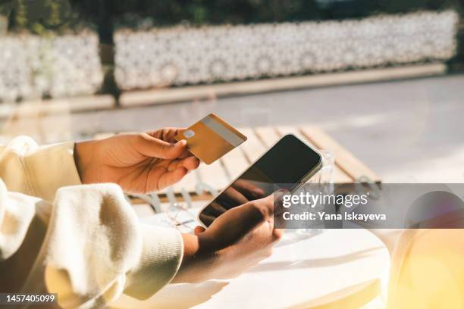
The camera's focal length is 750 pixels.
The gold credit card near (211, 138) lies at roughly 87.0 cm from the camera.
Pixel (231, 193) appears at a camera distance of 87.7 cm.
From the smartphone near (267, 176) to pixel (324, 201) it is 8.2 cm.
